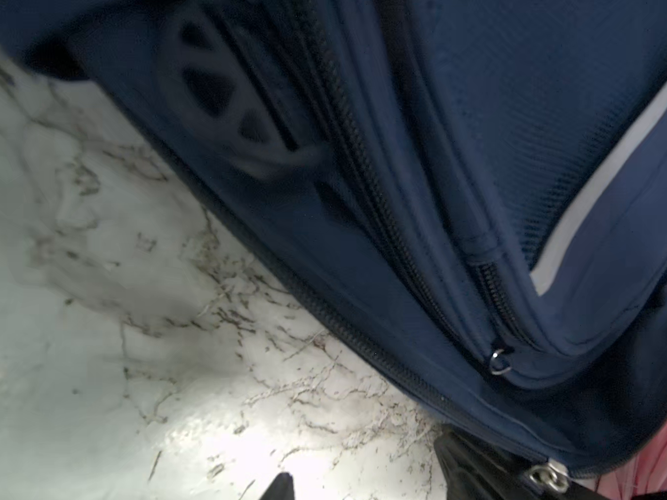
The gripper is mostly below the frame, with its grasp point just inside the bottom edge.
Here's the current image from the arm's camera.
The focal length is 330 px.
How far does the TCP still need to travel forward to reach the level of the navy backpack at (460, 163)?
The navy backpack at (460, 163) is 2.7 centimeters ahead.
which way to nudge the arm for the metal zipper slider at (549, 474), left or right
I'd say right.
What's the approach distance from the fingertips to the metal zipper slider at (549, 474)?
Still 1.7 centimeters.
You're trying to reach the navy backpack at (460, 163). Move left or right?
My answer: right.
